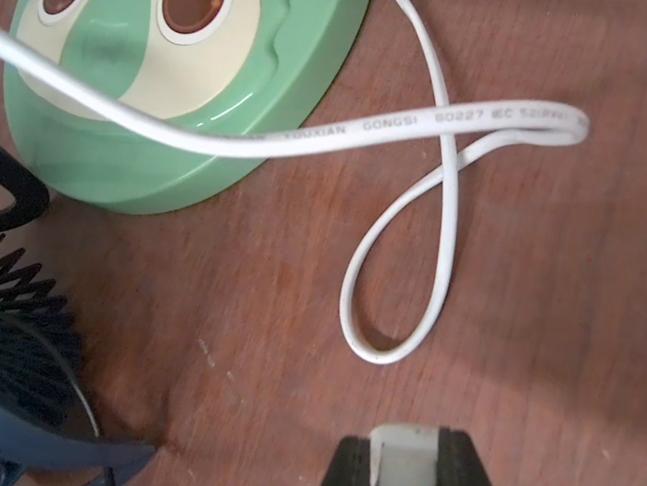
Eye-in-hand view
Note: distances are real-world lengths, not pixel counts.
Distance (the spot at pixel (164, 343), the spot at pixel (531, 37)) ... 7.4 in
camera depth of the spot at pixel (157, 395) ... 8.7 in
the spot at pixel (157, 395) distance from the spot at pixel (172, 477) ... 1.2 in
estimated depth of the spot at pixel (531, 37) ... 6.4 in
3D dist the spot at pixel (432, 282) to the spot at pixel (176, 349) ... 4.5 in
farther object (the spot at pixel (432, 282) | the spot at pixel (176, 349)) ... the spot at pixel (176, 349)
